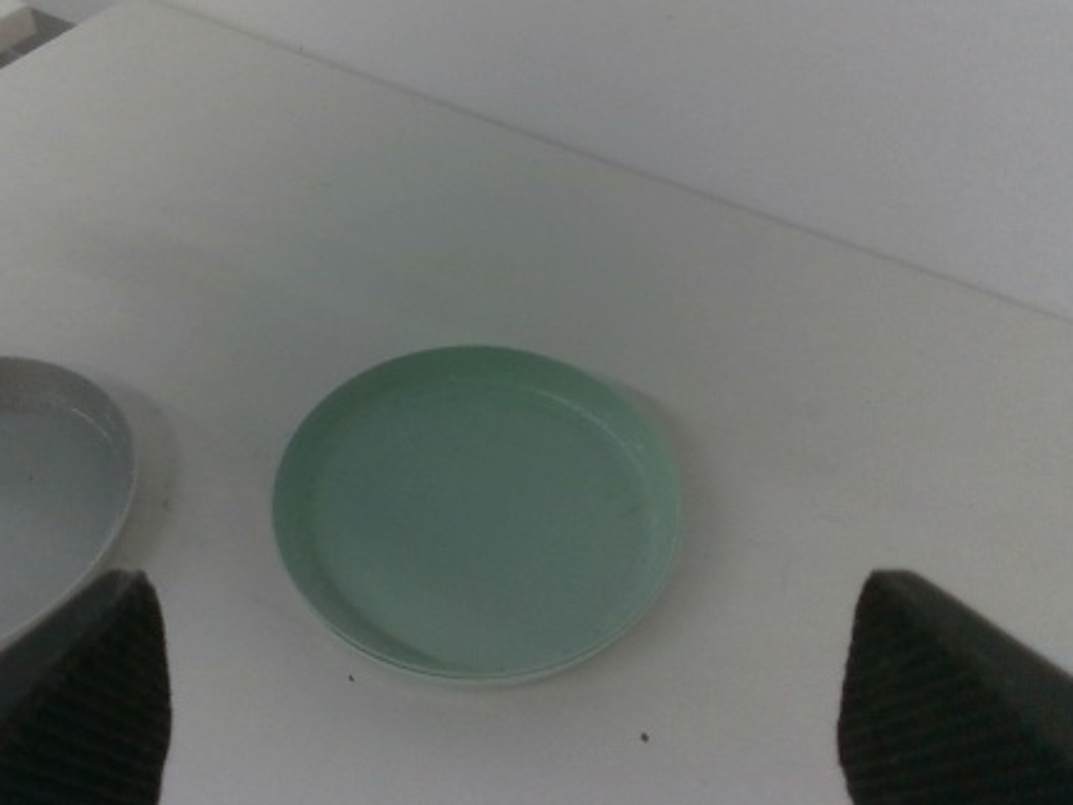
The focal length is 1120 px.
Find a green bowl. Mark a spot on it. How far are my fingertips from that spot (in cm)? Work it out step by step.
Where the fingertips would meet: at (509, 655), depth: about 11.9 cm
Green bowl: at (481, 504), depth: about 53.6 cm
Ahead = object depth - fingertip depth = 53.6 - 11.9 = 41.7 cm
Right of the fingertips: about 1.0 cm
Down from the fingertips: about 3.9 cm
Straight-line distance = sqrt(ahead^2 + right^2 + down^2) = sqrt(41.7^2 + 1.0^2 + 3.9^2) = 41.9 cm
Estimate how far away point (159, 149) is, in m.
0.731
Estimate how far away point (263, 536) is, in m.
0.525
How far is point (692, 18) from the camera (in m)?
0.636
